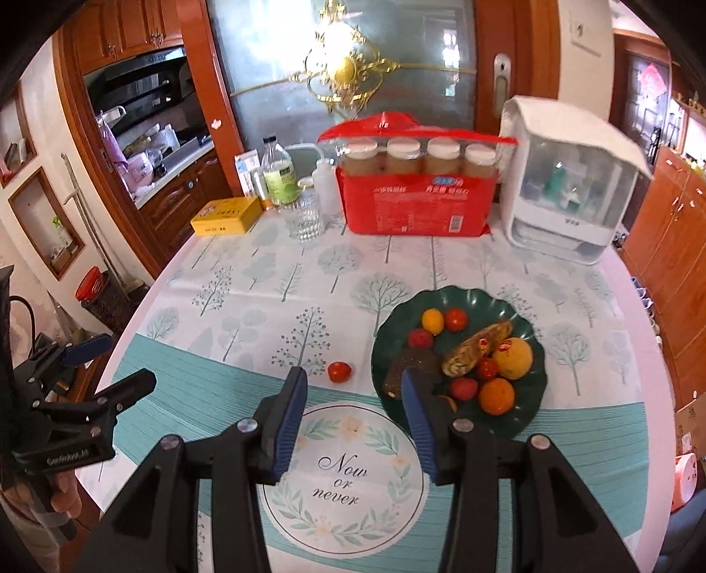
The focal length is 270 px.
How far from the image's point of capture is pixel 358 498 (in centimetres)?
24.7

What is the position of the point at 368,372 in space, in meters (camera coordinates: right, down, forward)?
(0.019, 0.092, 0.349)

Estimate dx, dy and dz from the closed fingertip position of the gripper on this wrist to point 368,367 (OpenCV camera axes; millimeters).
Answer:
(18, 49, 224)

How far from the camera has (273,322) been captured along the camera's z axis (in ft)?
1.37

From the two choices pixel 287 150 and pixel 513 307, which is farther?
pixel 287 150

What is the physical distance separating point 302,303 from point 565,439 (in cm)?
45.3

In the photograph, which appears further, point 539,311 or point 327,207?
point 327,207

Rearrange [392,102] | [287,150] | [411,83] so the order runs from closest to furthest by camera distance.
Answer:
[411,83], [392,102], [287,150]

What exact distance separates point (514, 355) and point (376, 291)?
23.6 cm

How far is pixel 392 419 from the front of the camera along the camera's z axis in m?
0.28

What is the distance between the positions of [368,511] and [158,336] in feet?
1.56

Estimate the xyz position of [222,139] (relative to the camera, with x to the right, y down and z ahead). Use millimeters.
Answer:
(-362, -451, 576)

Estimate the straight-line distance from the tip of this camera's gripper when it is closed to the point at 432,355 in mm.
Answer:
186

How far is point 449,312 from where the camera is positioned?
0.36 meters

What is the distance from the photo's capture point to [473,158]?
36.3cm

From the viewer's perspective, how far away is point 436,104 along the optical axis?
460 mm

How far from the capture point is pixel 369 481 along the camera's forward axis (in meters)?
0.26

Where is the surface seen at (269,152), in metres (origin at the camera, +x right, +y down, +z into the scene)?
(-0.192, -0.344, 0.523)

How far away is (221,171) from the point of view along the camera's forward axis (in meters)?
1.57

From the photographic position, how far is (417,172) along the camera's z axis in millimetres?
400

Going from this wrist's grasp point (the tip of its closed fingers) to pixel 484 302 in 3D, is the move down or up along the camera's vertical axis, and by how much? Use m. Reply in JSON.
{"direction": "up", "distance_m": 0.038}

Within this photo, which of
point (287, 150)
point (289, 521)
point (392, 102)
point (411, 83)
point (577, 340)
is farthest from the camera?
point (287, 150)

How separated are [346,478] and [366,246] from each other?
0.40m

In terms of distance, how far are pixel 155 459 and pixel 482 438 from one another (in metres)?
0.10

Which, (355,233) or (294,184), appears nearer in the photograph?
(355,233)

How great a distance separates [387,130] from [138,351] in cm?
61.4

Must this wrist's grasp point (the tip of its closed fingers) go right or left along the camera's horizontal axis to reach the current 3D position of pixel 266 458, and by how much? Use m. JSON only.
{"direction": "left", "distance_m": 0.027}
